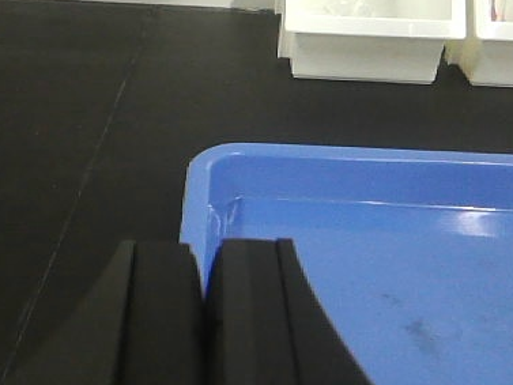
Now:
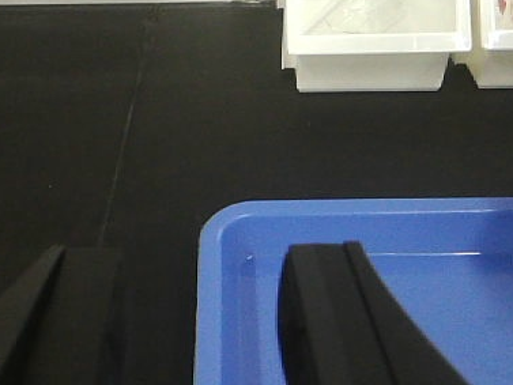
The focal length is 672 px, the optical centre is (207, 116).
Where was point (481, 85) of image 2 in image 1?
[473, 82]
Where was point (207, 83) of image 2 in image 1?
[202, 66]
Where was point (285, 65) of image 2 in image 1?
[280, 55]
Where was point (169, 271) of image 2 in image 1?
[153, 208]
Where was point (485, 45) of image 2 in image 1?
[479, 35]
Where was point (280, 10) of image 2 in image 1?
[278, 13]
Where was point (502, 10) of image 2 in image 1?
[495, 22]
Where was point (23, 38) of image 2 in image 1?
[22, 22]
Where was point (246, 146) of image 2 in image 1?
[239, 115]
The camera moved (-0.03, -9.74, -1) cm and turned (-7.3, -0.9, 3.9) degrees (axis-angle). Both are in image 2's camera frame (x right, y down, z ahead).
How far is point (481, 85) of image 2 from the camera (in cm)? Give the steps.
Same point in image 1: (473, 82)
Lens distortion: small
With the camera's turn undone = (473, 82) rotated by (7.3, 0.9, -3.9) degrees = (484, -24)
Disparity in y = -24 - 85 = -109 px
Pixels from centre = -24 - 116 = -140 px
Depth = (focal length × move down - pixels from centre × move ahead) / disparity = (672 × (-9.74) - (-140) × (-1)) / (-109) = (-6545.28 - 140) / (-109) = -6685.28 / (-109) = 61.3 cm
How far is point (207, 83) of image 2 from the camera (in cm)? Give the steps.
Same point in image 1: (202, 66)
Lens distortion: small
With the camera's turn undone = (202, 66) rotated by (7.3, 0.9, -3.9) degrees = (206, -21)
Disparity in y = -21 - 83 = -104 px
Pixels from centre = -21 - 116 = -137 px
Depth = (focal length × move down - pixels from centre × move ahead) / disparity = (672 × (-9.74) - (-137) × (-1)) / (-104) = (-6545.28 - 137) / (-104) = -6682.28 / (-104) = 64.3 cm
